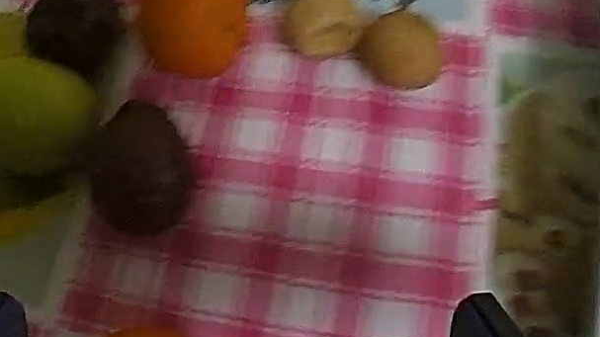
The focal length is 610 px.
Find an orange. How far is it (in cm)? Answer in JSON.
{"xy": [189, 8], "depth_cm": 18.7}
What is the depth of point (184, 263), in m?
0.185
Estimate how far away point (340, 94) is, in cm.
20.2
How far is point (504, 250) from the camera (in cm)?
16.8
